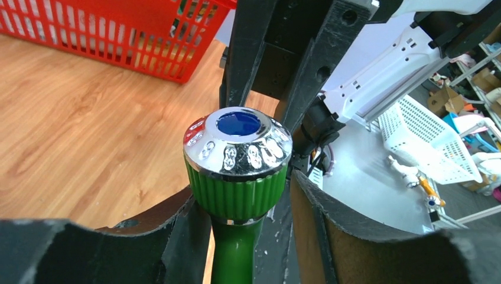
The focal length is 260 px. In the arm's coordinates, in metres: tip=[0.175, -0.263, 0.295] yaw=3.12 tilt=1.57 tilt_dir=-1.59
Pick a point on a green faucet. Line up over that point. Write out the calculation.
Green faucet: at (239, 178)
Going straight down, the gripper lands at: (166, 274)
Offset right in the picture ≈ -0.025 m (measured in the arm's xy plane; from this camera angle, the point appears right of the landing spot)
Offset up in the picture ≈ -0.034 m (measured in the arm's xy plane; from this camera angle, the point appears above the landing spot)
Picture right, in the arm's axes = (cos(yaw), sin(yaw)) = (cos(3.12), sin(3.12)) = (-1.000, 0.022)
Picture up, in the arm's axes = (-sin(yaw), cos(yaw)) = (-0.022, -1.000)
Move = offset right × picture right + offset up × picture up = -0.025 × (-1.000, 0.022) + (-0.034) × (-0.022, -1.000) = (0.026, 0.033) m
Goal = tip + move = (0.175, -0.263) + (0.026, 0.033) = (0.201, -0.230) m
Length of the move = √(0.026² + 0.033²) = 0.042 m
Lined up before moving (within 0.02 m)? 0.042 ≥ 0.02, so no
